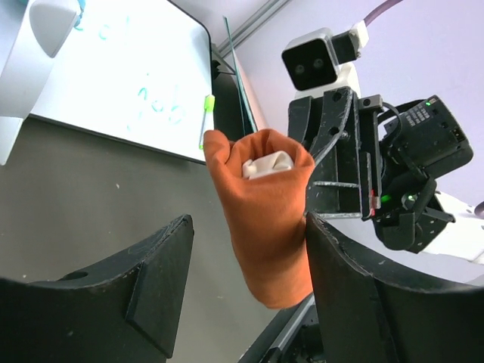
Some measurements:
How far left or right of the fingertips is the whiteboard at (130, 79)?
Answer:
Probably 17.0 cm to the left.
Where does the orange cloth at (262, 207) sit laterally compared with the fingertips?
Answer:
Maybe 0.6 cm to the right.
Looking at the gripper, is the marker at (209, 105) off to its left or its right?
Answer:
I'm going with left.
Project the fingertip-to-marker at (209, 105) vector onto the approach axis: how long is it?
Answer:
Roughly 36.7 cm.
